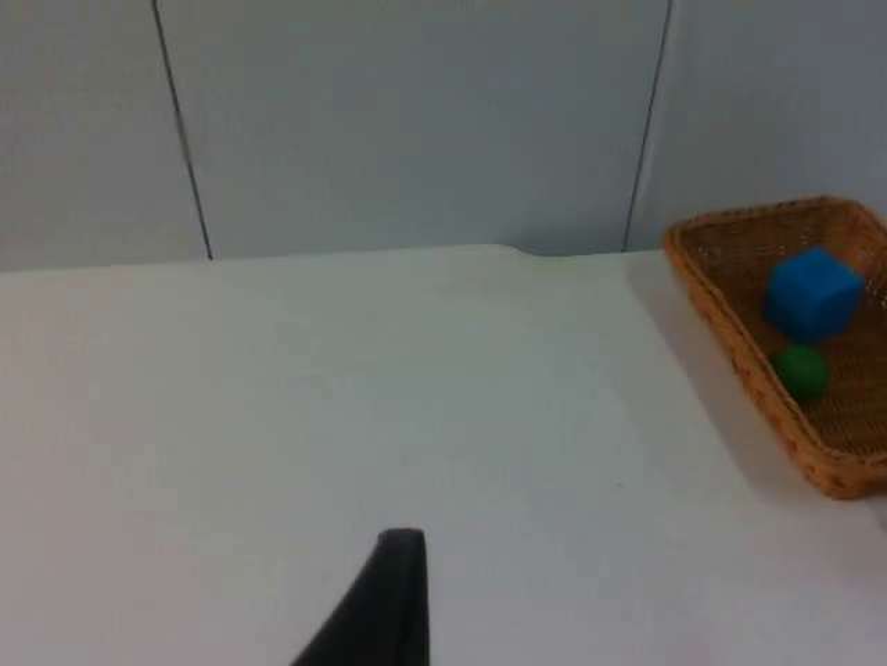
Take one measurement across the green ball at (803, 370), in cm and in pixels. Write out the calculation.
Real size: about 4.4 cm
Edges: (786, 345), (820, 396)
Size in the image = sqrt((820 - 786)^2 + (396 - 345)^2) = 61 px
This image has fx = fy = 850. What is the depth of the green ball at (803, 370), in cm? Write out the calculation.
Distance = focal length * real size / size in the image = 850 * 4.4 / 61 = 61.3 cm
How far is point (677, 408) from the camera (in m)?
0.656
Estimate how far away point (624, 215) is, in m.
0.818
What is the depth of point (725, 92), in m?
0.740
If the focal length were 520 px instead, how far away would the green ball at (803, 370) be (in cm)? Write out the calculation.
Distance = focal length * real size / size in the image = 520 * 4.4 / 61 = 37.5 cm
